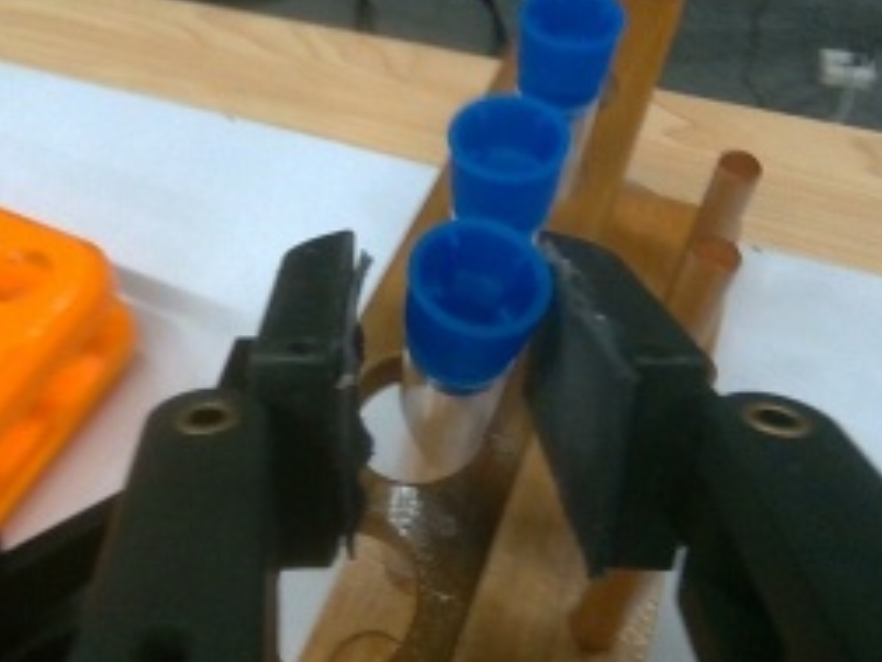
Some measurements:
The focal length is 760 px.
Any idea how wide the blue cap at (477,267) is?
1.4 centimeters.
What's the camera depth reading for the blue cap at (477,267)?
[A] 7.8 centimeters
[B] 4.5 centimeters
[A]
